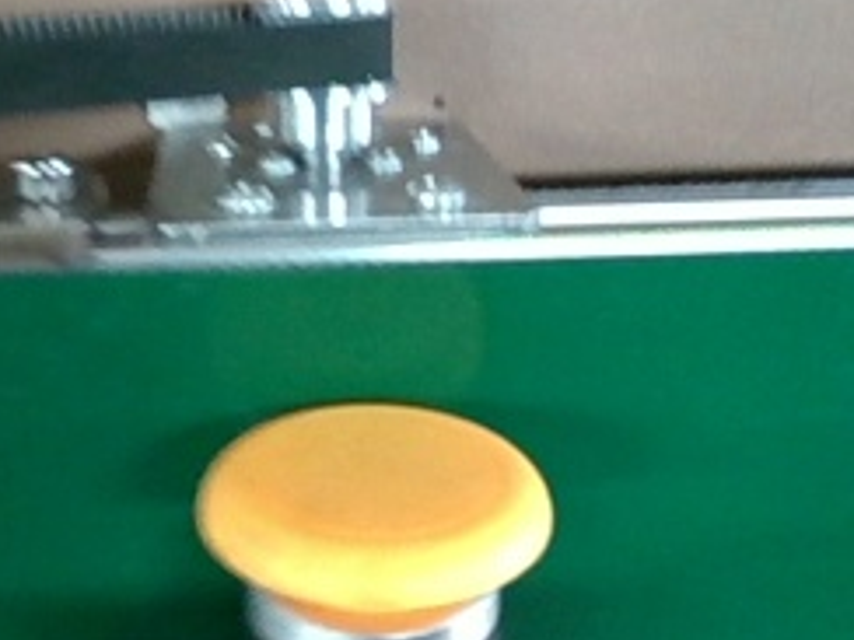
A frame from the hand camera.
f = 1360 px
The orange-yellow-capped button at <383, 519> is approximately 1 in in width.
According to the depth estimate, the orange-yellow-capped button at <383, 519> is 6 in from the camera.
